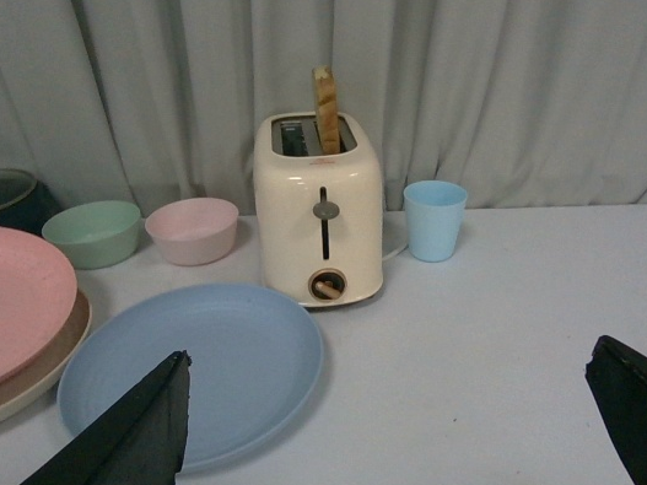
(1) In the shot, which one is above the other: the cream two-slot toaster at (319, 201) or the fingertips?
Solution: the cream two-slot toaster at (319, 201)
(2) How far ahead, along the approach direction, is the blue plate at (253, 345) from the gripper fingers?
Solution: 11.4 inches
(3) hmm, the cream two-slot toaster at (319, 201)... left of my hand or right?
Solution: left
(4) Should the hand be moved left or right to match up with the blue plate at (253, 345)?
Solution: left
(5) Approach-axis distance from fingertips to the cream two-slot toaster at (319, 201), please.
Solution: 13.6 inches
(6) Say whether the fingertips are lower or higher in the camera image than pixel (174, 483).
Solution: higher
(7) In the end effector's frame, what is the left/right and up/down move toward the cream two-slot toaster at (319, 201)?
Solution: 0.7 inches to the left and 5.0 inches down
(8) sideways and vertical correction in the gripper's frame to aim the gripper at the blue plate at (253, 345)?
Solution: 3.3 inches to the left and 10.1 inches down
